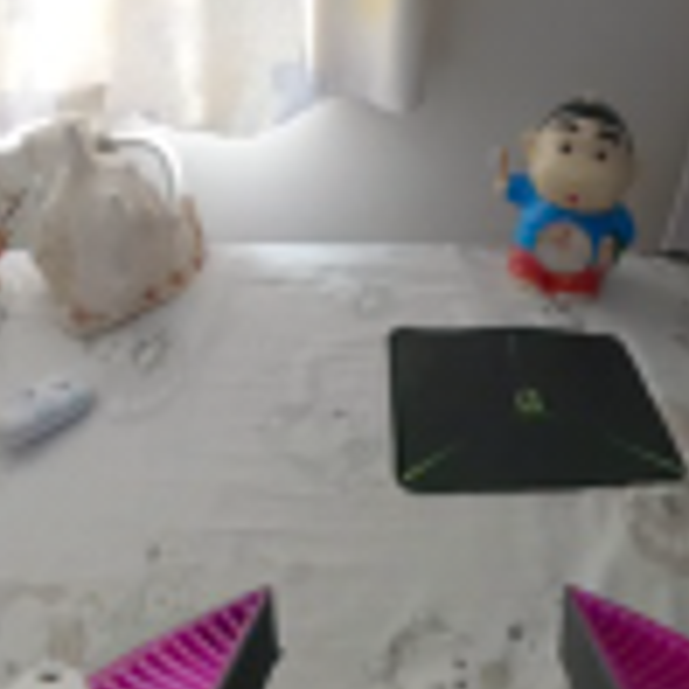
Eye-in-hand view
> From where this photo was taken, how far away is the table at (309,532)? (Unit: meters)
Maybe 0.417 meters.
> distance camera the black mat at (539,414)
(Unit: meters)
It's roughly 0.516 meters from the lens.
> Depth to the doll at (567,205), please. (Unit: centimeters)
That's 58.2 centimeters.
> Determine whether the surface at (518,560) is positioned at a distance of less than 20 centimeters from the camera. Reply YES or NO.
NO
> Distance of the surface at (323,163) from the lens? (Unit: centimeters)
Depth: 93.6 centimeters.
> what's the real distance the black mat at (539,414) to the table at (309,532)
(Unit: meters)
0.232 meters or so.
